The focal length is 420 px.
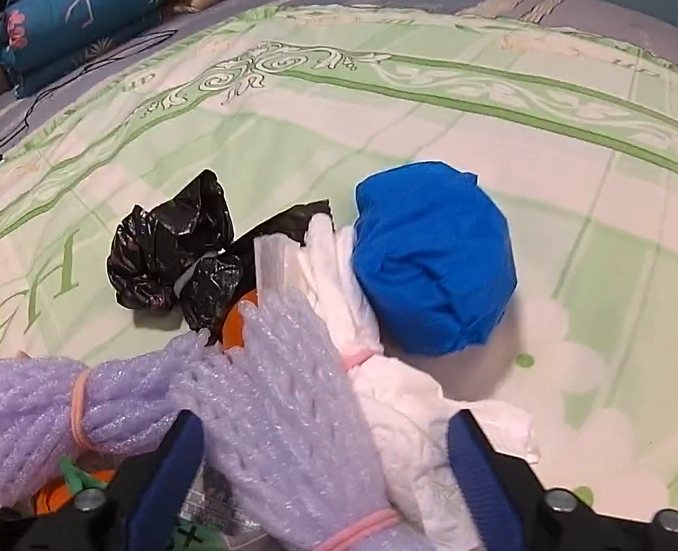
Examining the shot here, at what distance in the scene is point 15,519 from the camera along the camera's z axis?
5.7cm

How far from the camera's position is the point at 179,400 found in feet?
0.399

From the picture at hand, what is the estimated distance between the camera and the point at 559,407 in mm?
141

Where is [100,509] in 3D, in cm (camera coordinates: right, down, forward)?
(-4.6, 4.4, 6.2)

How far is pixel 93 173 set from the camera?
1.233 feet

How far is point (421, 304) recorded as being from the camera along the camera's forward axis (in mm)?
136

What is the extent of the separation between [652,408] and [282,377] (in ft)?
0.473

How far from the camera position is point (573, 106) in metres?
0.297

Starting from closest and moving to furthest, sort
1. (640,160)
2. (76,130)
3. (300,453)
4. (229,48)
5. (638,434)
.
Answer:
(300,453)
(638,434)
(640,160)
(76,130)
(229,48)

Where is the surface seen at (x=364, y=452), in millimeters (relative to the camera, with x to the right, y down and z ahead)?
(7, 45, 101)

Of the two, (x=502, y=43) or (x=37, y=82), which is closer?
(x=502, y=43)

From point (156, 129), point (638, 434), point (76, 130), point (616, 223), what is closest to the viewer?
point (638, 434)

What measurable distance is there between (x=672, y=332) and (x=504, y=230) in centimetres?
9.8

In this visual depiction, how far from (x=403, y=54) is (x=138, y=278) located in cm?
39.5

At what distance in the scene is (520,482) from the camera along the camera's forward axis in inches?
3.01

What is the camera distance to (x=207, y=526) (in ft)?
0.294

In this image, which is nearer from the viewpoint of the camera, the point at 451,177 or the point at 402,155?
the point at 451,177

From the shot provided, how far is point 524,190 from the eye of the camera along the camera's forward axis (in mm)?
238

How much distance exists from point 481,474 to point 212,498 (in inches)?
2.76

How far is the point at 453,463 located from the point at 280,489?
1.79 inches

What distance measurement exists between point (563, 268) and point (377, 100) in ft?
0.797

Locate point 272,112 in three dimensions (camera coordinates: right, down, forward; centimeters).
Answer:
(-6.2, -15.6, 37.7)

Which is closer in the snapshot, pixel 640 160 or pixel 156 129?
pixel 640 160
